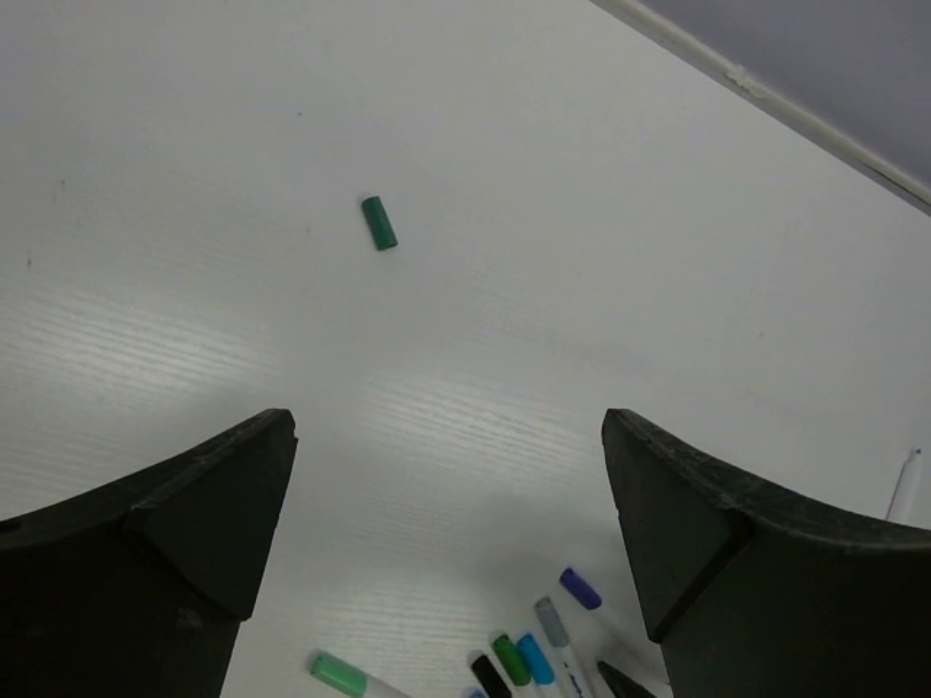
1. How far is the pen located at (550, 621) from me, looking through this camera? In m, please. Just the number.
0.361
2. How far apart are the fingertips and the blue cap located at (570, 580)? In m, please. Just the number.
0.265
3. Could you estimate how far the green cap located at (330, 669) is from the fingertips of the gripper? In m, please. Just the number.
0.228
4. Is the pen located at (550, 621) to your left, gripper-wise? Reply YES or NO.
NO
